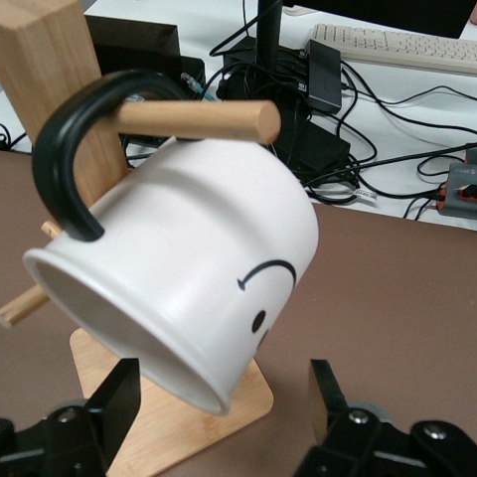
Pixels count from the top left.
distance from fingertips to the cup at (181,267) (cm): 7.1
